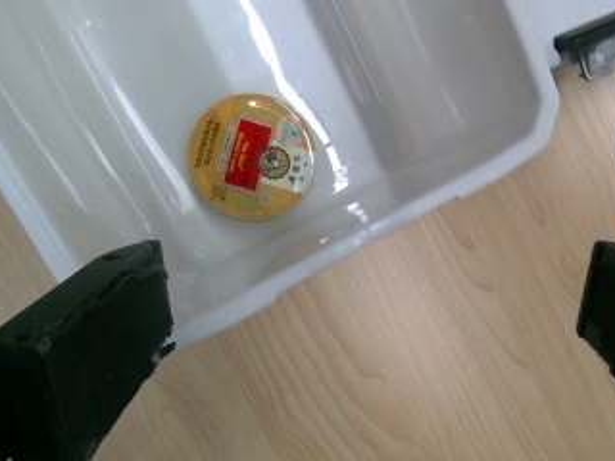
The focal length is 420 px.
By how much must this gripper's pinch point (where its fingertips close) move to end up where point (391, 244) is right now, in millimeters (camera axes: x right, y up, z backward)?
(38, -3, -161)

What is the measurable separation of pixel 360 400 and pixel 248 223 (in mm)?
138

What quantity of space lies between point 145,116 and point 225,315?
0.157 meters

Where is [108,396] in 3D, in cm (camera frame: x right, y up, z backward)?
(-3.3, -2.8, -7.1)

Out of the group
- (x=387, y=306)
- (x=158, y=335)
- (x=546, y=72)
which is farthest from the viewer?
(x=387, y=306)

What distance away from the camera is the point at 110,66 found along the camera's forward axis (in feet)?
0.804

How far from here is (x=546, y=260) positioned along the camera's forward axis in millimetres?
286

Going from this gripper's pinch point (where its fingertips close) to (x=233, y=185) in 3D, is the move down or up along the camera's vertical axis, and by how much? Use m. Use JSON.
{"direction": "up", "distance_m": 0.031}

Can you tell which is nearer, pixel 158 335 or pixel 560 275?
pixel 158 335

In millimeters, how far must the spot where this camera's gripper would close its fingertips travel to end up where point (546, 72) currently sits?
101

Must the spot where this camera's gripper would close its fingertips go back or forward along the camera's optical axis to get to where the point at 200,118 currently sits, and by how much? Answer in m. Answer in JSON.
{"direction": "forward", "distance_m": 0.119}

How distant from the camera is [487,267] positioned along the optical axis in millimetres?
281

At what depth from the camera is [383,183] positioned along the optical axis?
0.259 meters

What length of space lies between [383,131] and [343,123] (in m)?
0.027

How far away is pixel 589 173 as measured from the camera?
0.287 m

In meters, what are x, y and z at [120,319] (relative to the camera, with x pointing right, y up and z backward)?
(-0.032, -0.015, -0.074)

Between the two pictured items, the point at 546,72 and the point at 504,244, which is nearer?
the point at 546,72

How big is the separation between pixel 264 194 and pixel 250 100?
0.052 meters

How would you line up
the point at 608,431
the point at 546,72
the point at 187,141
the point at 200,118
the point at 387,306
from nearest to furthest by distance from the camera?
1. the point at 546,72
2. the point at 200,118
3. the point at 187,141
4. the point at 387,306
5. the point at 608,431

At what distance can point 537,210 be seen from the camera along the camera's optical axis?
28.3 cm

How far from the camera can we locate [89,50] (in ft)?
0.798

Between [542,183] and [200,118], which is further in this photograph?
[542,183]

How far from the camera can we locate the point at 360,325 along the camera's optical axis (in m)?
0.272

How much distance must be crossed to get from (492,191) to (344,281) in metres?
0.120

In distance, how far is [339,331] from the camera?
0.888 ft

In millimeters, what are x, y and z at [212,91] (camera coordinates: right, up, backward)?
(-56, 83, -252)

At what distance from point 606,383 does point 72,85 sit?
0.411 meters
